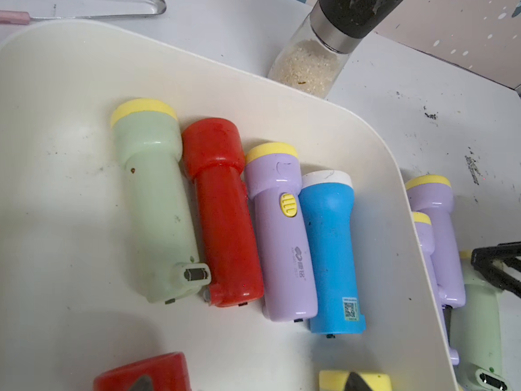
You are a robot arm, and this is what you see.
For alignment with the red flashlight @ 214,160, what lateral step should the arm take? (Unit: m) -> left: 0.02
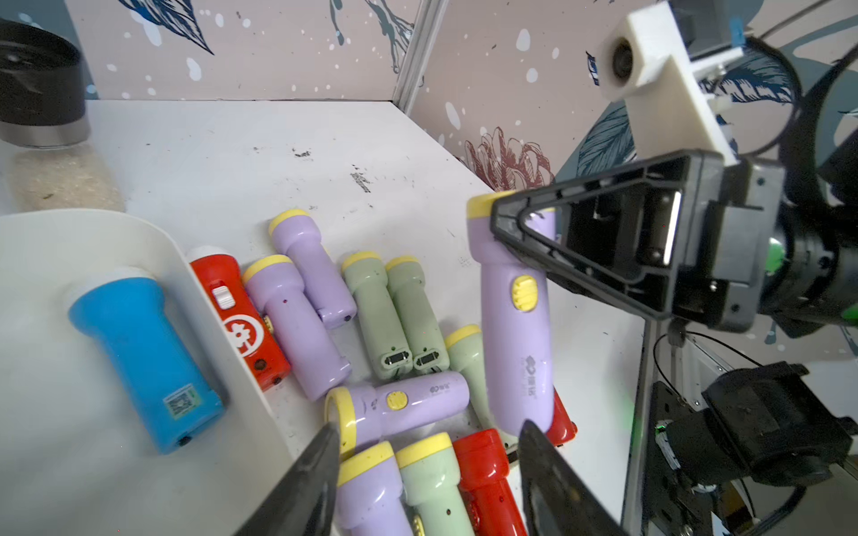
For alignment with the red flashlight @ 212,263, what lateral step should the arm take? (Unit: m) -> left: 0.17
